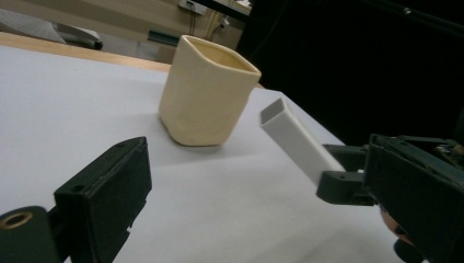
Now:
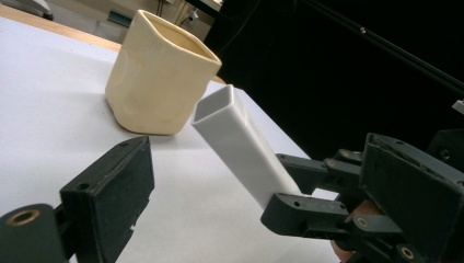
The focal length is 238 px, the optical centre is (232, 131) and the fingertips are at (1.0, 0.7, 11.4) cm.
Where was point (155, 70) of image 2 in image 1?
[203, 89]
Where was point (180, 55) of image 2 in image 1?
[222, 72]
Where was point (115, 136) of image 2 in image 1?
[170, 150]
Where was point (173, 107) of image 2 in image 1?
[220, 120]
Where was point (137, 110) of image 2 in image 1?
[188, 125]
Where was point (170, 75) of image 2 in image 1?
[215, 91]
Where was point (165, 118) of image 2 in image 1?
[214, 130]
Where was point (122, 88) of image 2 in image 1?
[173, 107]
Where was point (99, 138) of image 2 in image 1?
[156, 154]
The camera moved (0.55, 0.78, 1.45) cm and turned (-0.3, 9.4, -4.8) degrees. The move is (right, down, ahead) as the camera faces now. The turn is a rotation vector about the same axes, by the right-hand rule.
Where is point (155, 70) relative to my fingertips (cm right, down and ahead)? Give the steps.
Match in image 1: (203, 89)
Lens distortion: small
Corrected for the turn = (203, 89) rotated by (0.3, -9.4, 4.8) degrees = (166, 82)
Shift in y = 82 - 70 = 12 px
Pixels from centre = 82 - 131 = -49 px
Depth = (focal length * move down - pixels from centre * move ahead) / shift = (238 * 0.78 - (-49) * 1.45) / 12 = (185.64 - (-71.05)) / 12 = 256.69 / 12 = 21.4 cm
Right of the camera = (x - centre x) * depth / focal length = (155 - 232) * 21.4 / 238 = -6.9 cm
Down from the camera = (y - centre y) * depth / focal length = (70 - 131) * 21.4 / 238 = -5.5 cm
Offset = (right, down, depth) - fingertips = (-6.9, -5.5, 21.4) - (1.0, 0.7, 11.4) = (-7.9, -6.2, 10.0) cm
Is that point where the fingertips would close? no
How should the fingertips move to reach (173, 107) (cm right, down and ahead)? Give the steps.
Match in image 1: (220, 120)
Lens distortion: small
Corrected for the turn = (220, 120) rotated by (0.3, -9.4, 4.8) degrees = (181, 116)
Shift in y = 116 - 107 = 9 px, too small to triangulate
Depth ~ 25.7 cm
Right of the camera = (x - centre x) * depth / focal length = (173 - 232) * 25.7 / 238 = -6.4 cm
Down from the camera = (y - centre y) * depth / focal length = (107 - 131) * 25.7 / 238 = -2.6 cm
Offset = (right, down, depth) - fingertips = (-6.4, -2.6, 25.7) - (1.0, 0.7, 11.4) = (-7.4, -3.3, 14.3) cm
Is that point where the fingertips would close? no
